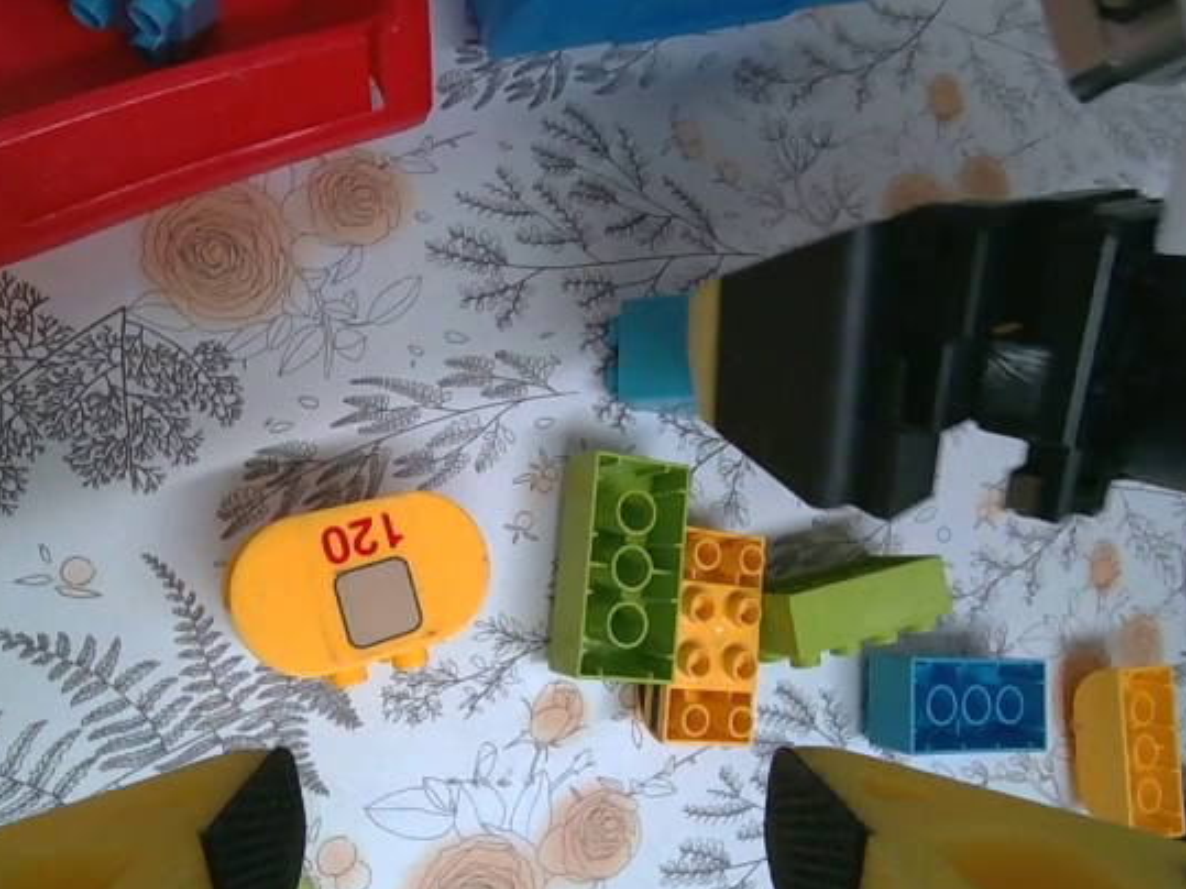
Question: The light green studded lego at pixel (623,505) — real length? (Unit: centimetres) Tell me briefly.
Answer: I'd guess 6.3 cm.

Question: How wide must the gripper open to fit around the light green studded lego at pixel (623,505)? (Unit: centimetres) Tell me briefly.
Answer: Maybe 3.6 cm.

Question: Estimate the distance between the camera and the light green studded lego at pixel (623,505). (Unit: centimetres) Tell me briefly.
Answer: It's 25.5 cm away.

